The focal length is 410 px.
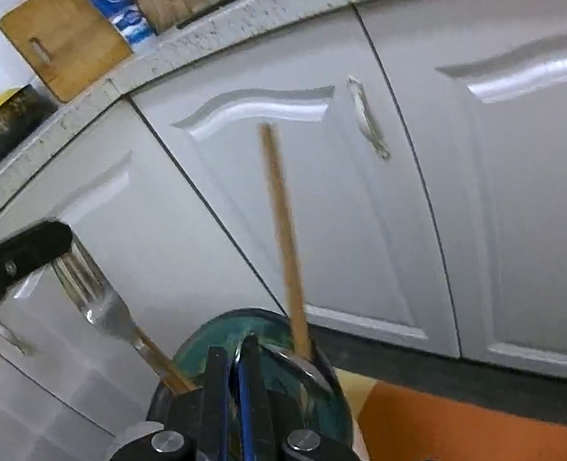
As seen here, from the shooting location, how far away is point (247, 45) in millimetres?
456

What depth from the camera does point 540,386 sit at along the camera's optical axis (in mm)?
614

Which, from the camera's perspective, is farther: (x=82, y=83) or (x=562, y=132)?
(x=82, y=83)

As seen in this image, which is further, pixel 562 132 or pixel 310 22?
pixel 310 22

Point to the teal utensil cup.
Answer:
(199, 339)

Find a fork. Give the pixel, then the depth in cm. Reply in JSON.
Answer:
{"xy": [104, 310], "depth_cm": 18.3}

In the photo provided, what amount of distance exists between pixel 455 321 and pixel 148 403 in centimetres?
59.5

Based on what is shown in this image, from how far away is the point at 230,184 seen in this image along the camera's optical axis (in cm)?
70.6

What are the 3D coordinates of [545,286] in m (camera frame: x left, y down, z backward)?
(-0.369, 0.069, -0.480)

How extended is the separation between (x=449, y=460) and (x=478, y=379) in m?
0.557

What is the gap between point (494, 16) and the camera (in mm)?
292

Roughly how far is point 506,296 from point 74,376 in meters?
0.707

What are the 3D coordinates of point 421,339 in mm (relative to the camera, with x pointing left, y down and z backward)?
(-276, 207, -749)

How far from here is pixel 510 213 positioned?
0.439 metres

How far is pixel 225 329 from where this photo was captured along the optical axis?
0.684 ft

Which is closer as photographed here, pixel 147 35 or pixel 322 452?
pixel 322 452

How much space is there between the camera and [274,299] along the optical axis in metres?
0.979

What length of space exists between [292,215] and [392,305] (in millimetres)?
254

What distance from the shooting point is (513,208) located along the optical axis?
0.432m
